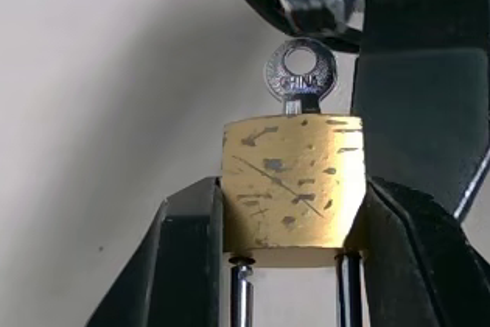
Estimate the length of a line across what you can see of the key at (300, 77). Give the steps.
True size ≈ 1.2 cm
Edge pixels: (265, 77), (336, 77)
Size in pixels = 336 - 265 = 71 px
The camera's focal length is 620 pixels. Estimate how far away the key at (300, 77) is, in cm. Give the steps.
Distance = focal length × true size / size in pixels = 620 × 1.2 / 71 = 10.5 cm
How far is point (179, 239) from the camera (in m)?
0.076
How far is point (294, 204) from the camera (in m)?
0.091
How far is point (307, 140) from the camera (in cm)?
9.5
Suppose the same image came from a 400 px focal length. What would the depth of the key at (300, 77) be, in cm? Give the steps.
Distance = focal length × true size / size in pixels = 400 × 1.2 / 71 = 6.8 cm
